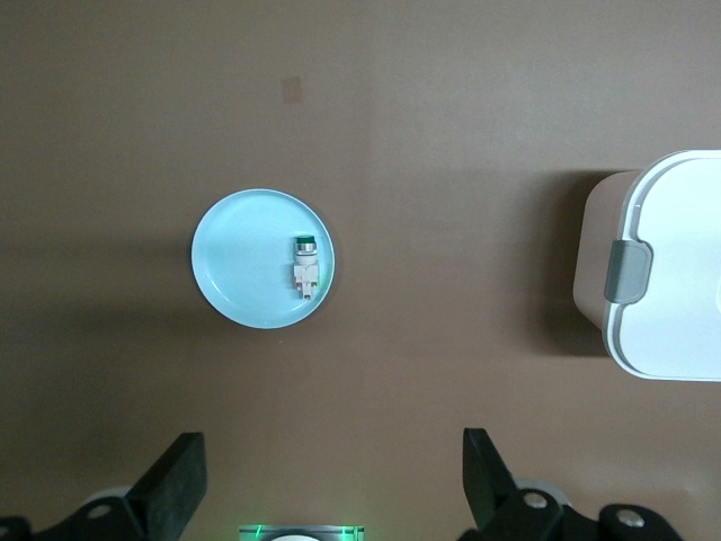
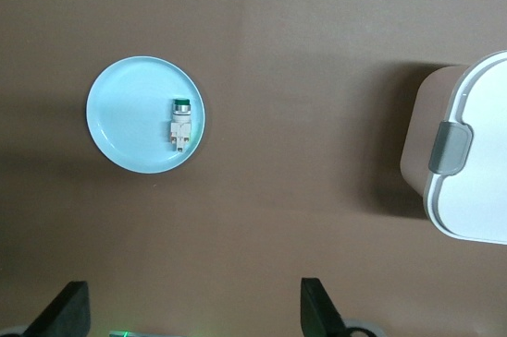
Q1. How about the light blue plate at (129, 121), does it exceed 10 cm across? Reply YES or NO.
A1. YES

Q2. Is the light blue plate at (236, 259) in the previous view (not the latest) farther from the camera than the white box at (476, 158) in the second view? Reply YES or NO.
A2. YES

